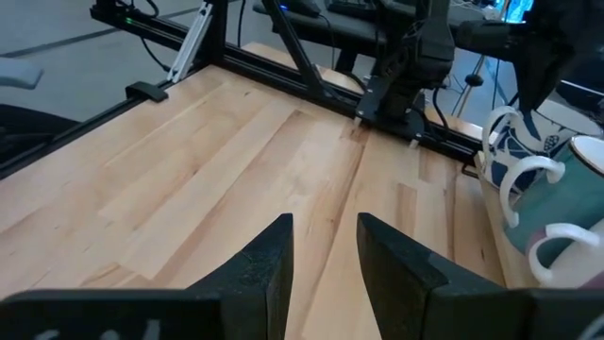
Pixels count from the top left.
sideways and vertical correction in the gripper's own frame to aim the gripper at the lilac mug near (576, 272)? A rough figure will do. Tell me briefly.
Shift 22 cm right and 11 cm down.
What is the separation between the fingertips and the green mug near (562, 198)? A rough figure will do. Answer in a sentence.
The Euclidean distance from the gripper fingertips to the green mug near (562, 198) is 31 cm.
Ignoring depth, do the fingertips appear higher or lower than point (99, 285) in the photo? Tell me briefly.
In the photo, the fingertips appear higher than point (99, 285).
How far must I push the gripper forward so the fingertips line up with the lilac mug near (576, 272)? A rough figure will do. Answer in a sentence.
In the pointing direction, the distance still to close between the jaws and the lilac mug near (576, 272) is 11 cm.
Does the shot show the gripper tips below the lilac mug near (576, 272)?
No.
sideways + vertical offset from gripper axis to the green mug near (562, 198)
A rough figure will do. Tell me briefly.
It's 25 cm right and 7 cm down.
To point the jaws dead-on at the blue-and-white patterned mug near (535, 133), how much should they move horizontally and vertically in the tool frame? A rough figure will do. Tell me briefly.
Go 27 cm right and 3 cm down.
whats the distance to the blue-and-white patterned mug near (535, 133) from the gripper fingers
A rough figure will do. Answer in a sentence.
The distance from the fingertips to the blue-and-white patterned mug near (535, 133) is 38 cm.
